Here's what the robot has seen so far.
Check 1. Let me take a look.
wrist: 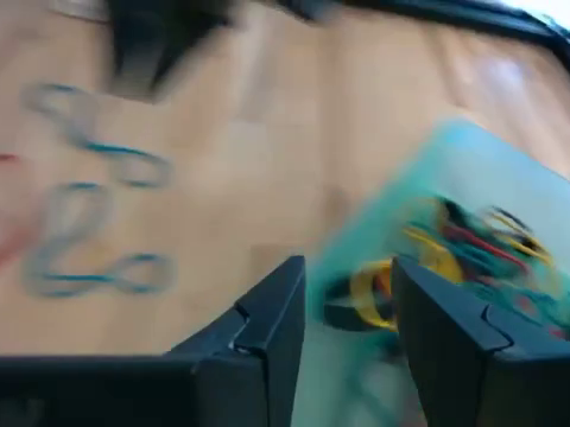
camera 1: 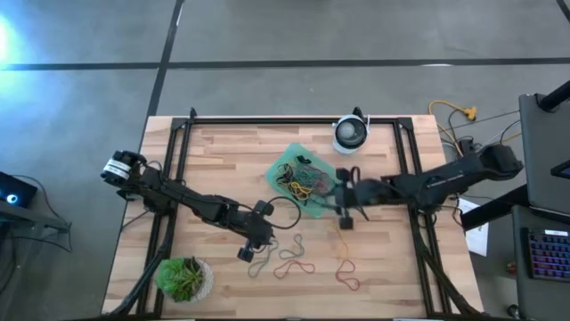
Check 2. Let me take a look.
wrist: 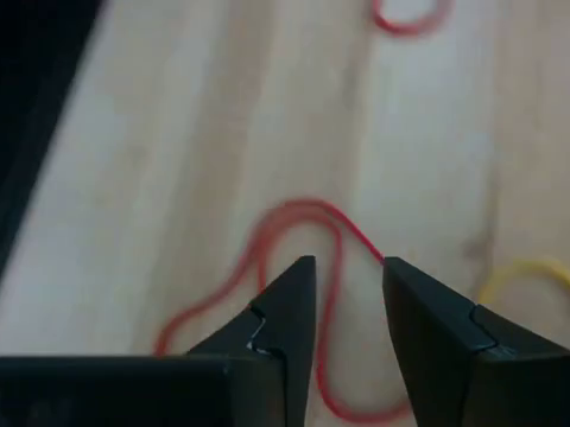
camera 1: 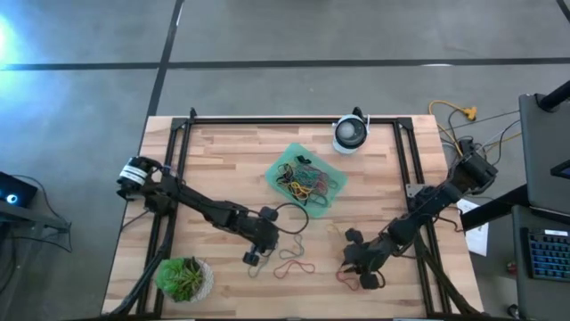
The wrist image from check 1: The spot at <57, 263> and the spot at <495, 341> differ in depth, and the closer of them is the spot at <495, 341>.
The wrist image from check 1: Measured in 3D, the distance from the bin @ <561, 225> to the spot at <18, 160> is 43.4 cm.
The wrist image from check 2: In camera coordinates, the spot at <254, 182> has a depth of 14.5 cm.
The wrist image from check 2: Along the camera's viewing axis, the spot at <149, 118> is 17.1 cm out.
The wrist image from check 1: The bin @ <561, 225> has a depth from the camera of 31.7 cm.
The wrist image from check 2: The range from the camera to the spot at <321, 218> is 13.2 cm.
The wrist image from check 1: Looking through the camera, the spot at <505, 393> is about 5.5 cm away.
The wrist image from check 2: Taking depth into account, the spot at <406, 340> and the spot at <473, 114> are 8.2 cm apart.
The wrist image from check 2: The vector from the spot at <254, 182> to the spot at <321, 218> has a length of 3.0 cm.
